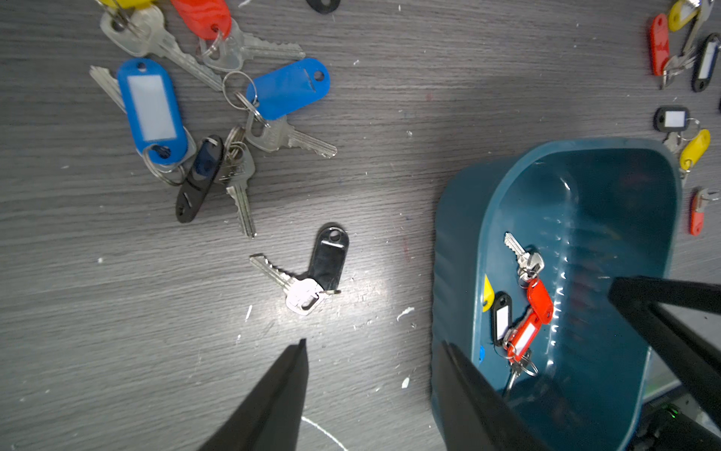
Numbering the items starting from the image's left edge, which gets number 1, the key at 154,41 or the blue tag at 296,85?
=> the key
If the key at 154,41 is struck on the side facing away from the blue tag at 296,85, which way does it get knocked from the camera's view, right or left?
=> right
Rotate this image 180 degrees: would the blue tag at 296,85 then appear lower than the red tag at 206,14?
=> no
